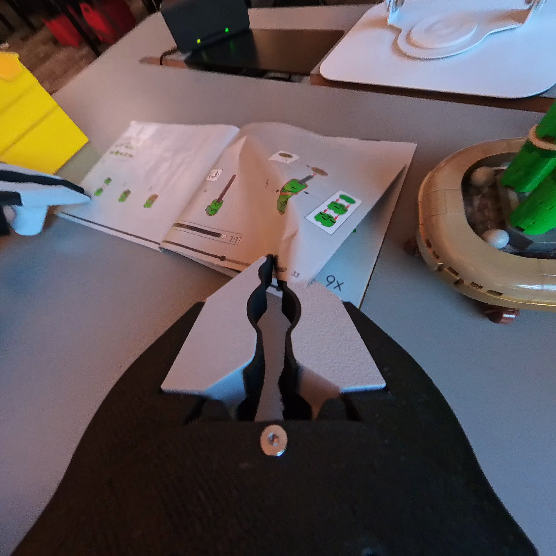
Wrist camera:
What's the camera's distance to the point at 131,253?
(A) 49.2 centimetres
(B) 101.6 centimetres
(C) 23.8 centimetres
(C) 23.8 centimetres

Estimate the distance between the camera and the point at 318,422.
(A) 3.7 centimetres
(B) 5.3 centimetres
(B) 5.3 centimetres

what is the distance from camera to the point at 235,56 minus the distance to the point at 351,123
(A) 20.3 centimetres
(B) 12.0 centimetres
(C) 34.2 centimetres
(B) 12.0 centimetres

